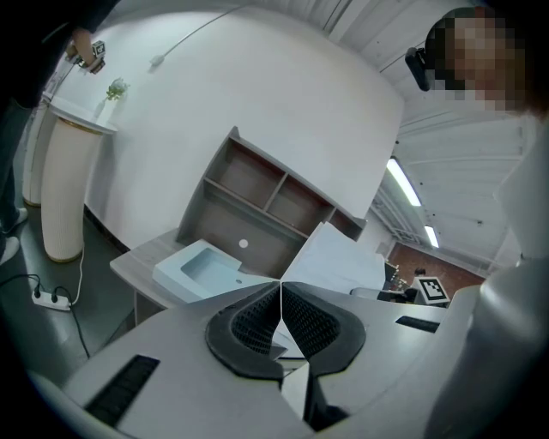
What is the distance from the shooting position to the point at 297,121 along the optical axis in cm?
65.5

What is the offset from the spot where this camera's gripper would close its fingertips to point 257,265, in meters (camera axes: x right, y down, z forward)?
(-0.124, 0.226, 0.644)

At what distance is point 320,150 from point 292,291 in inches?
32.04

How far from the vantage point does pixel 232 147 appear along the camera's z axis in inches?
23.63

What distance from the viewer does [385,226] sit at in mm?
3833

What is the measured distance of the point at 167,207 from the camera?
0.607 m

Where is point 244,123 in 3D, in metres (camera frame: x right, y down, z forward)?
(-0.177, -0.526, 0.610)

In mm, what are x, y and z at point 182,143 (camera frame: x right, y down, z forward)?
(-525, -420, 565)

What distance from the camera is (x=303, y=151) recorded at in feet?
2.271

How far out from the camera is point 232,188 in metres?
0.660

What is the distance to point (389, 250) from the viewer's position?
4110mm

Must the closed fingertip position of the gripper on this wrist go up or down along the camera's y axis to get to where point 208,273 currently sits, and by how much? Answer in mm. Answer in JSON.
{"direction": "down", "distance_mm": 176}

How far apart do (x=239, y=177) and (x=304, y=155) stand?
39.1 centimetres

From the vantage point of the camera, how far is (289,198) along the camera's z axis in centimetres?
71.8

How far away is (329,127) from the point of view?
69.2 centimetres

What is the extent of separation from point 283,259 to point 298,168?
547mm

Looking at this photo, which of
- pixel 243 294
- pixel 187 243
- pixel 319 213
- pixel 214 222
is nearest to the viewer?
pixel 243 294

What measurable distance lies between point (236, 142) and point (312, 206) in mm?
529

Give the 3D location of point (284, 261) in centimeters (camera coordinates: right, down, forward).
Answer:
(4.5, 26.6, 78.1)

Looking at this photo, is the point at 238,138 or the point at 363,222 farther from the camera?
the point at 363,222

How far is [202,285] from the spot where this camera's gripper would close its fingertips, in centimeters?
45.4

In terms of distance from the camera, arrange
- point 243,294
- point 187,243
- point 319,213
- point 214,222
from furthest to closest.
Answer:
point 319,213 → point 214,222 → point 187,243 → point 243,294

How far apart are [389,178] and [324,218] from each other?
2.667 m

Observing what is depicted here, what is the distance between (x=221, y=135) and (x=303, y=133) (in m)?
0.461

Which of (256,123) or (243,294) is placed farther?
(256,123)

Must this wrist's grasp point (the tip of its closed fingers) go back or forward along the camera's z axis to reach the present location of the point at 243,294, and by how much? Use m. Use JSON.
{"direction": "back", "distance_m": 0.026}

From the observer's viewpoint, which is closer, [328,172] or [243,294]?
[243,294]
